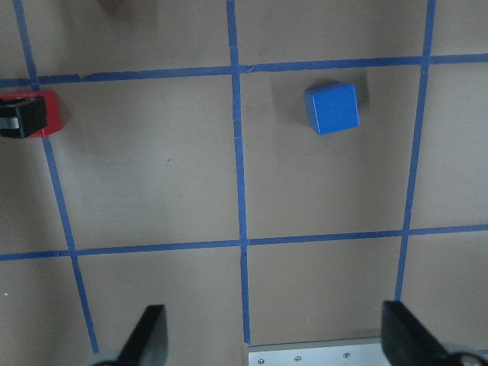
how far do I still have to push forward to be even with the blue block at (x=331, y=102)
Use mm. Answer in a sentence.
Ignoring sideways offset, the blue block at (x=331, y=102) is ahead of the fingertips along the approach axis by 258 mm.

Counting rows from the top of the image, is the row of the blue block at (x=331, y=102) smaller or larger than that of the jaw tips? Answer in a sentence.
The row number is smaller for the blue block at (x=331, y=102).

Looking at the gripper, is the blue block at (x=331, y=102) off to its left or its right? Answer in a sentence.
Measured against the claw, the blue block at (x=331, y=102) lies right.

